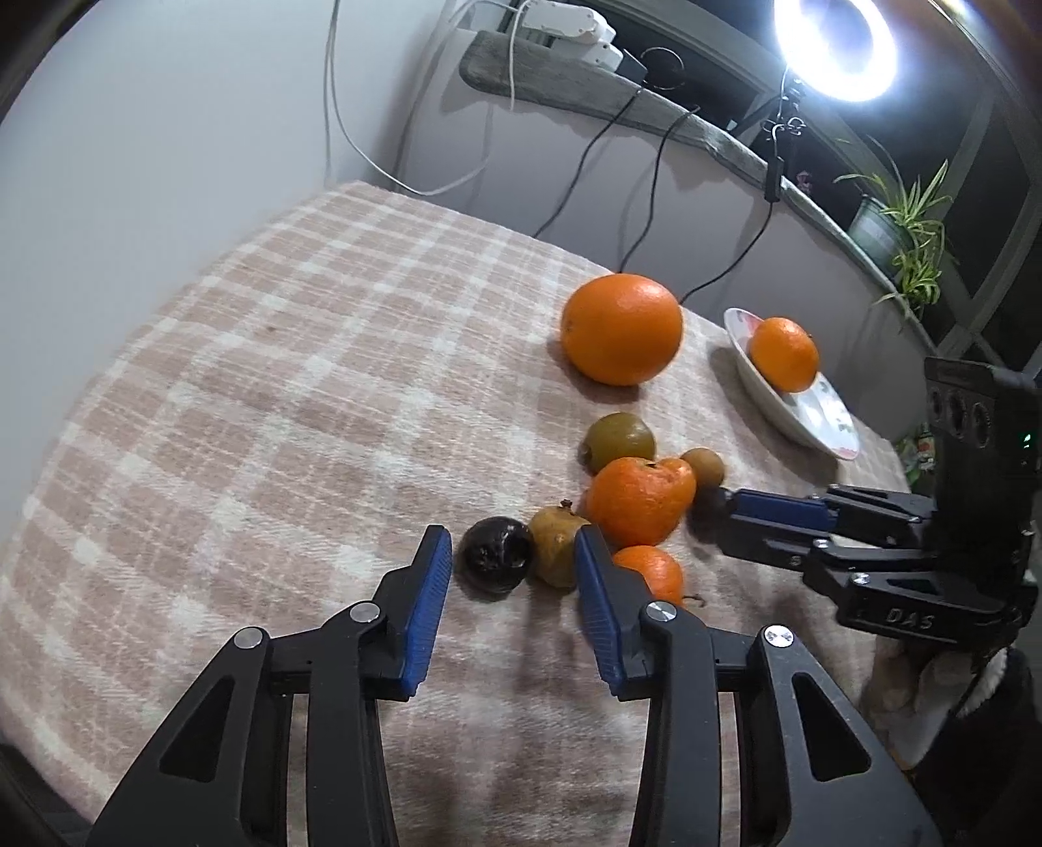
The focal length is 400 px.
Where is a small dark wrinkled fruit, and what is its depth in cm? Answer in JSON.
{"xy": [497, 548], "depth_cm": 11.7}
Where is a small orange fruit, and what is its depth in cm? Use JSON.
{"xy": [624, 322], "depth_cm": 19.1}
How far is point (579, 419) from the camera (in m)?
0.200
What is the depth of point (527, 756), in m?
0.092
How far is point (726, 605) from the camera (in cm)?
15.3
